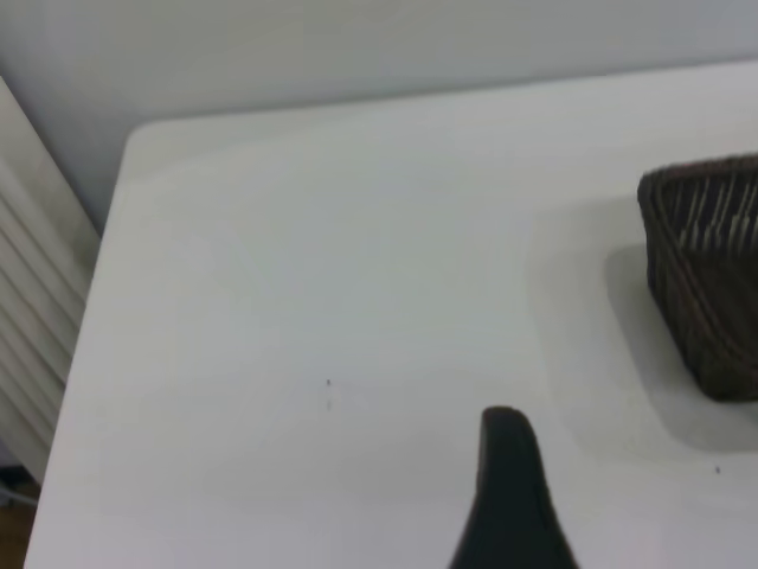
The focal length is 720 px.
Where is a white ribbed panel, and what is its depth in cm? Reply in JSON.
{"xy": [30, 308], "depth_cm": 88.1}
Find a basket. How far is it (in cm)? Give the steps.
Position in the image: (712, 273)
Edge pixels: (697, 162), (697, 382)
Span in the image = 382 − 162 = 220 px
True span ≈ 17.4 cm
Depth = focal length × true span ÷ span in the image = 720 × 17.4 ÷ 220 = 56.9 cm
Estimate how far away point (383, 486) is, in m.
0.520
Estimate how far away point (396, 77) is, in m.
0.803
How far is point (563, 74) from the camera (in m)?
0.813
